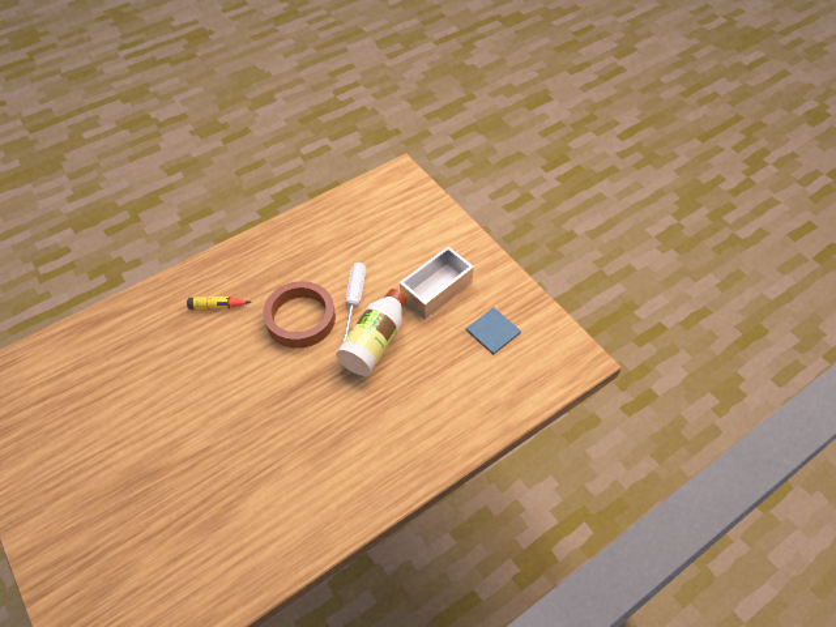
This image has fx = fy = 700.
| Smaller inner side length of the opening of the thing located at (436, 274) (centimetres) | 4.4 |
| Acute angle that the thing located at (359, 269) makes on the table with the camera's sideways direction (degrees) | 84 |
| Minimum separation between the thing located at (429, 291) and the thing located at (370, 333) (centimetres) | 0.8 |
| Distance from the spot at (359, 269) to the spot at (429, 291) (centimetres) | 10.6 |
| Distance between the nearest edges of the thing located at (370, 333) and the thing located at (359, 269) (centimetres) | 0.6 |
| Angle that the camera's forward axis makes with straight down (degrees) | 35 |
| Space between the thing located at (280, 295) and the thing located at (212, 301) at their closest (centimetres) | 2.6 |
